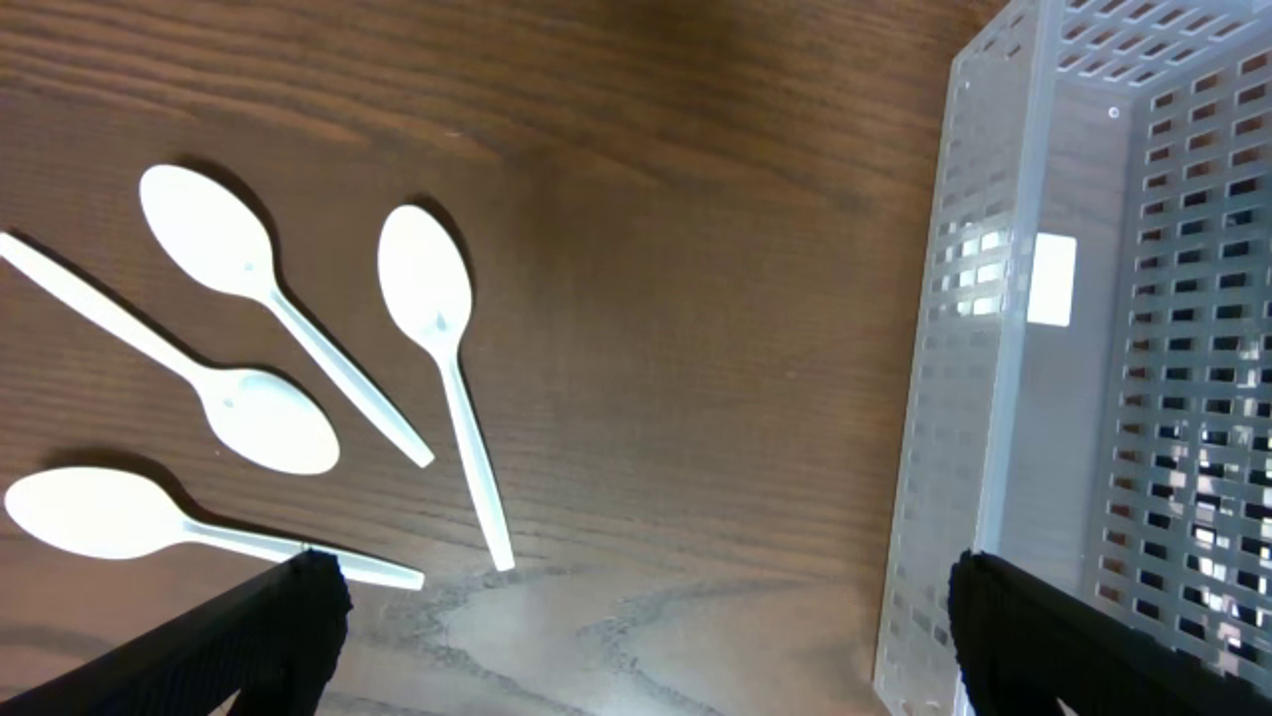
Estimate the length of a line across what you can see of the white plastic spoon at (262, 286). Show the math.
Physical span ≈ 17.3 cm
Endpoints: (147, 170), (432, 456)
Span in the image = √((432 - 147)² + (456 - 170)²) = 404 px
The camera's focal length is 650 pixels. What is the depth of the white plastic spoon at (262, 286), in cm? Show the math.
Depth = focal length · physical span / span in the image = 650 · 17.3 / 404 = 27.8 cm
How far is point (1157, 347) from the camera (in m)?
0.306
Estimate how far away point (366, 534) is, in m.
0.291
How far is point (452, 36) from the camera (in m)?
0.296
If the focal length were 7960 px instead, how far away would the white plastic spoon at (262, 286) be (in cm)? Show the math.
Depth = focal length · physical span / span in the image = 7960 · 17.3 / 404 = 340.9 cm
